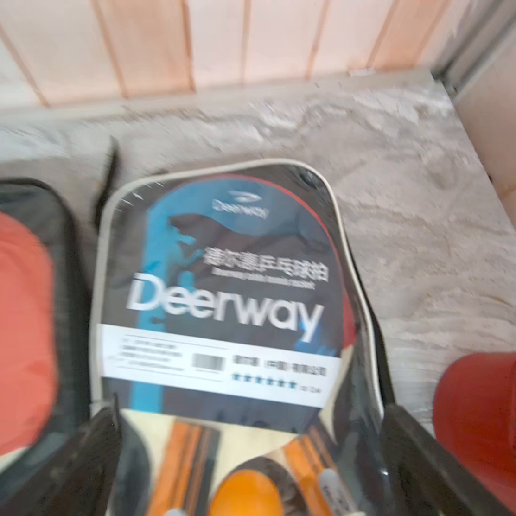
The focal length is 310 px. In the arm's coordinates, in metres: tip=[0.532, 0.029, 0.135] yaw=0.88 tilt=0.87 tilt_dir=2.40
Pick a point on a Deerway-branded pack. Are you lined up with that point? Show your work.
Deerway-branded pack: pixel (226, 288)
Going straight down, the gripper lands at: (248, 412)
Offset right in the picture: about -0.015 m
Offset up in the picture: about 0.063 m
Picture right, in the arm's axes = (cos(yaw), sin(yaw)) = (cos(0.88), sin(0.88)) = (0.637, 0.771)
Picture up, in the arm's axes = (-sin(yaw), cos(yaw)) = (-0.771, 0.637)
Move = offset right * picture right + offset up * picture up = -0.015 * (0.637, 0.771) + 0.063 * (-0.771, 0.637) = (-0.058, 0.029) m
Target = tip + move = (0.532, 0.029) + (-0.058, 0.029) = (0.474, 0.058) m
Length of the move = sqrt((-0.058)^2 + 0.029^2) = 0.065 m
Lined up (within 0.02 m)? 0.065 >= 0.02, so no
